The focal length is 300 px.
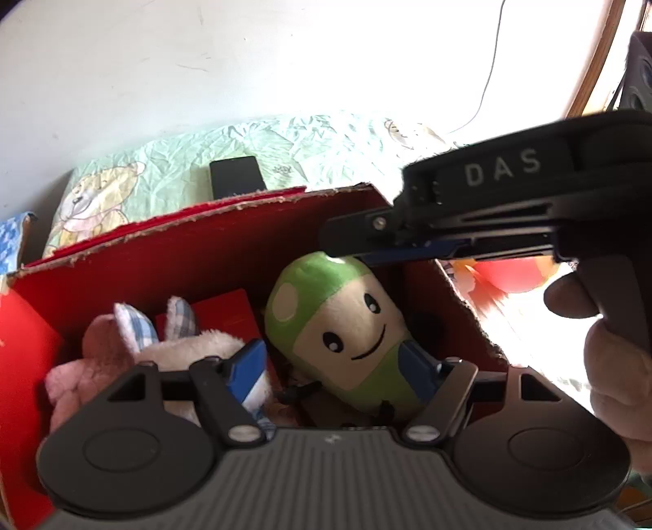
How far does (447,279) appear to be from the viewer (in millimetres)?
174

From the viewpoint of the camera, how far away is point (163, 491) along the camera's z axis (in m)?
0.039

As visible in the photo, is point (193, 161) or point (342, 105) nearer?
point (193, 161)

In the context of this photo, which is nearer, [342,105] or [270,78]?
[270,78]

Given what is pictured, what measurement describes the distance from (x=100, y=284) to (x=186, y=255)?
0.071m

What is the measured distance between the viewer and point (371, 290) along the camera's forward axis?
18.7cm

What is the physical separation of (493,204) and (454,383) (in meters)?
0.053

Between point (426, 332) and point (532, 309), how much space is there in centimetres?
25.5

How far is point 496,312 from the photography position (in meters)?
0.330

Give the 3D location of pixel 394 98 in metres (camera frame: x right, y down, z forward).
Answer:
(0.141, -0.405, 0.615)

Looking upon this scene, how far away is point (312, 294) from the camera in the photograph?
0.570ft

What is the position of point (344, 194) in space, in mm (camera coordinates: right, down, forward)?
(8, -58, 217)

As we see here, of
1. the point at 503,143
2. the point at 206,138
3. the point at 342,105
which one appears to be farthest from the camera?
the point at 342,105

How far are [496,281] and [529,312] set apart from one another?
0.082 metres

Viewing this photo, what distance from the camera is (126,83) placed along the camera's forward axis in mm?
342

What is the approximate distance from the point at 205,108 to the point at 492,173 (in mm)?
549

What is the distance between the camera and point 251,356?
12.0 cm

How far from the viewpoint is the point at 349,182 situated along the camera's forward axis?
43.5 centimetres

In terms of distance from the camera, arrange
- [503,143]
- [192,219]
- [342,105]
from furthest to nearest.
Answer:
[342,105] > [192,219] > [503,143]

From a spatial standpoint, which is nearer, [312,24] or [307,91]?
[312,24]

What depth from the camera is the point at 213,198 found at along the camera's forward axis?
1.217ft

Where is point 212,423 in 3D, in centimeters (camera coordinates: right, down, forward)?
(-3.1, 3.8, 6.7)

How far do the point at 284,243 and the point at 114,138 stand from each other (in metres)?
0.447
